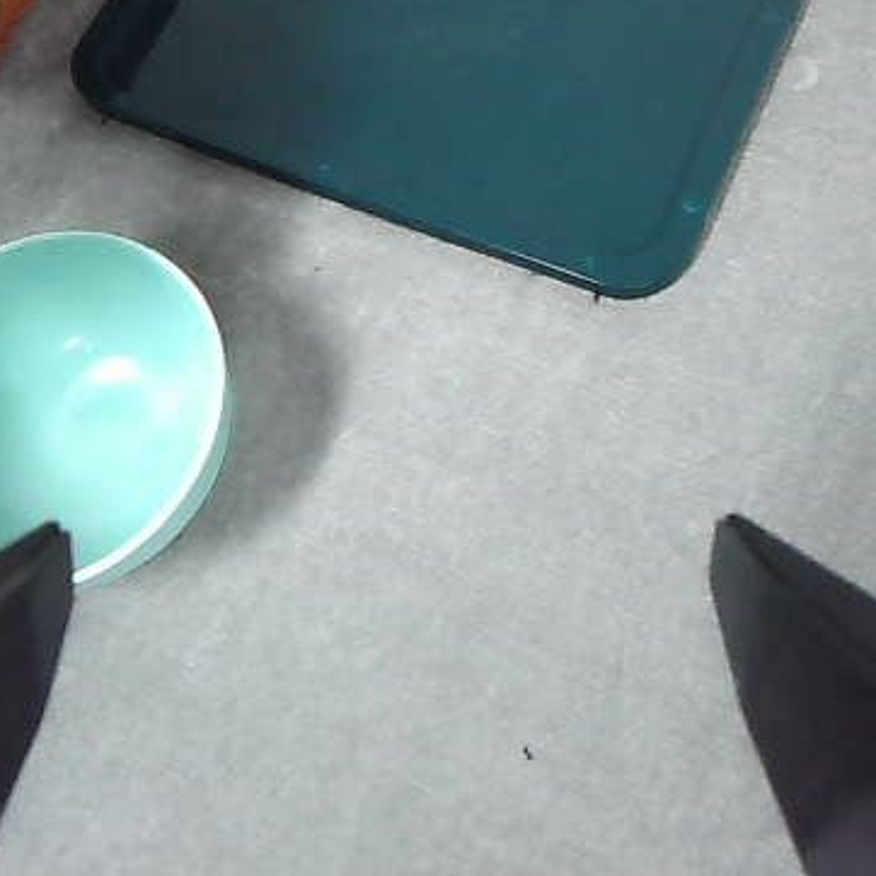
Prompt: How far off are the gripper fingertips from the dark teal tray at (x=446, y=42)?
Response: 34.1 cm

